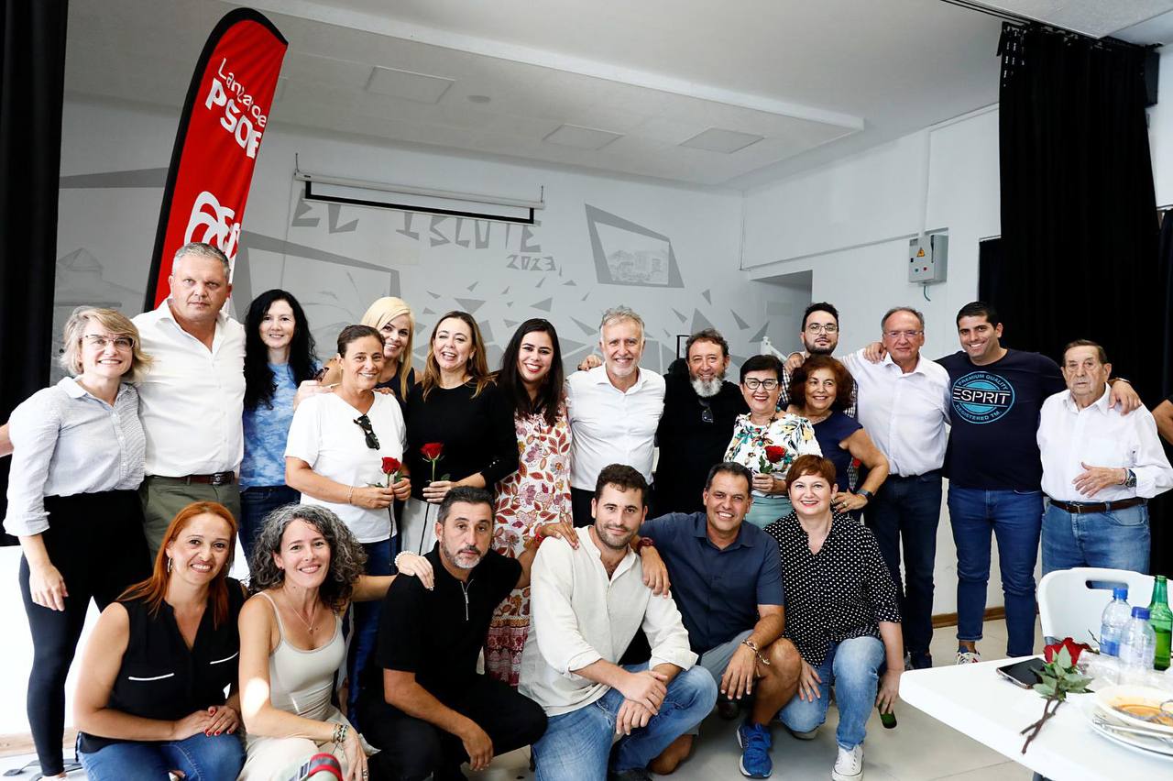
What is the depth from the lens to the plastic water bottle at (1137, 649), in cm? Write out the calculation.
Edge pixels: (1140, 606), (1135, 683)
Physical span across the view ~ 18.0 cm
Span in pixels = sqrt((1140 - 1135)**2 + (683 - 606)**2) = 77 px
Focal length ~ 780 px
Distance = focal length * physical span / span in pixels = 780 * 18.0 / 77 = 182.3 cm
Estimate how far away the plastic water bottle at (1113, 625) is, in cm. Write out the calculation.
Edge pixels: (1124, 586), (1102, 655)
Physical span across the view ~ 17.7 cm
Span in pixels = sqrt((1124 - 1102)**2 + (655 - 586)**2) = 72 px
Distance = focal length * physical span / span in pixels = 780 * 17.7 / 72 = 191.8 cm
